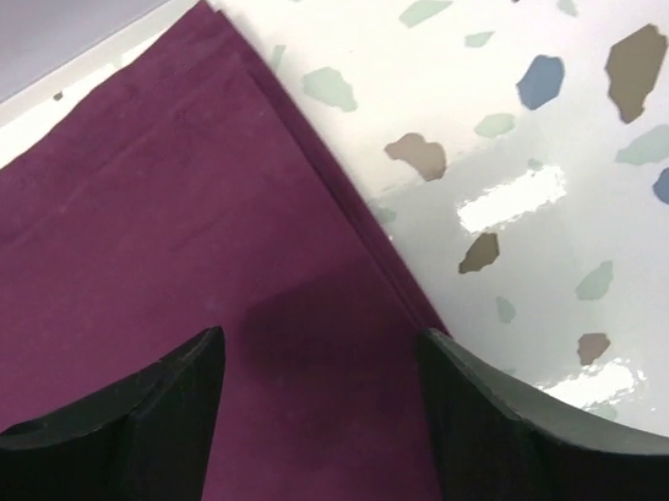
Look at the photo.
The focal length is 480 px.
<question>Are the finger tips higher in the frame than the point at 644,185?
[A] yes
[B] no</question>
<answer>B</answer>
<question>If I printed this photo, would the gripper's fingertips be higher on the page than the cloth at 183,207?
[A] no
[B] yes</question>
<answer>A</answer>
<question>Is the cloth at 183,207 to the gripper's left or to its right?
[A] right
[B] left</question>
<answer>B</answer>
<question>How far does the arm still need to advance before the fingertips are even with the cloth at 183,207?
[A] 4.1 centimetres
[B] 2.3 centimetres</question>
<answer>A</answer>
